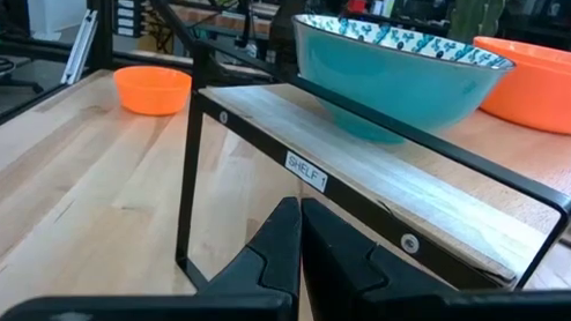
<question>Tell me the distance from the viewpoint to the spot at (138, 22).
A: 34.7 in B: 68.2 in</question>
<answer>B</answer>
<question>At what distance from the camera does the spot at (432, 171) appear?
A: 2.4 in B: 7.5 in C: 4.2 in</question>
<answer>B</answer>
<question>Camera distance of the spot at (104, 209)?
A: 23.9 in B: 13.8 in C: 41.4 in</question>
<answer>B</answer>
<question>Guess how far the spot at (520, 103) is from the lens.
A: 5.3 in B: 11.5 in</question>
<answer>B</answer>
<question>How far apart are the spot at (556, 15) and the spot at (477, 90) in real space, point to point?
A: 196.0 in B: 114.6 in C: 335.1 in</question>
<answer>A</answer>
<question>Does the spot at (350, 263) or the spot at (477, 90) sit farther from the camera?
A: the spot at (350, 263) B: the spot at (477, 90)</question>
<answer>B</answer>
<question>What's the camera depth reading for the spot at (556, 15)?
A: 103.3 in B: 244.6 in C: 158.9 in</question>
<answer>C</answer>
<question>How far is the spot at (520, 103) from the spot at (432, 171)?
A: 1.4 in B: 2.9 in C: 6.2 in</question>
<answer>C</answer>
